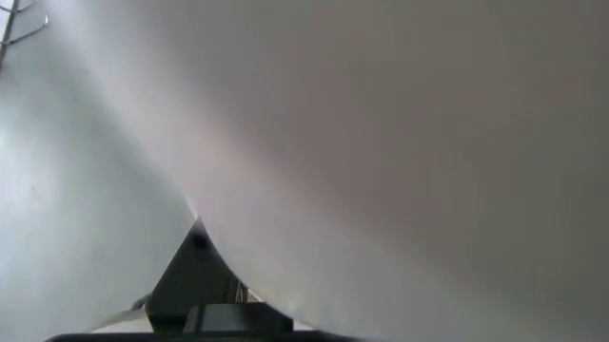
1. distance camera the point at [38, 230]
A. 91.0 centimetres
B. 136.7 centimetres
B. 136.7 centimetres
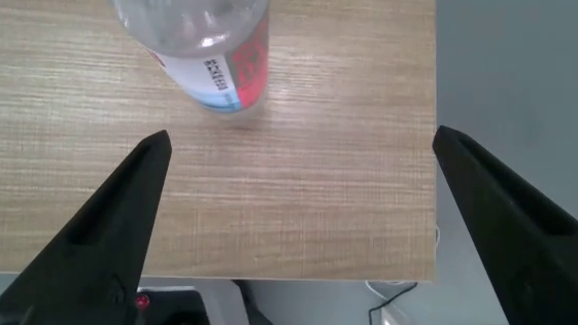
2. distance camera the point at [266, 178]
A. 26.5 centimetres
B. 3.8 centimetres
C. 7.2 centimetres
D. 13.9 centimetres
A. 26.5 centimetres
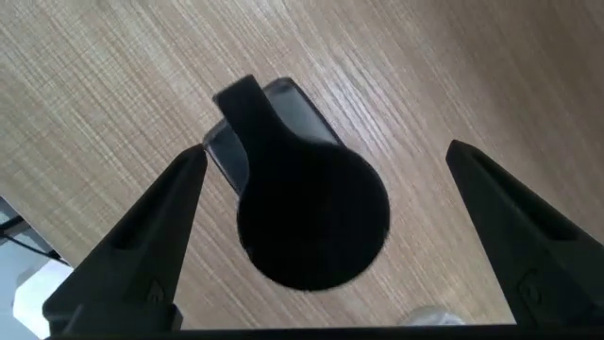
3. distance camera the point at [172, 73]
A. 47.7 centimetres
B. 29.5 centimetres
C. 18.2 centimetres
C. 18.2 centimetres
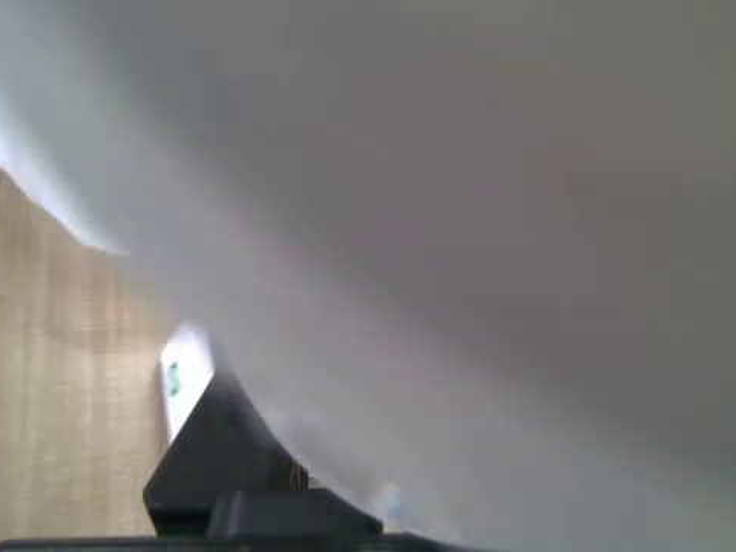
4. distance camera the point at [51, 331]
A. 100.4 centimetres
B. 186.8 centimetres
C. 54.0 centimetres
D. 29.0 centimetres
D. 29.0 centimetres
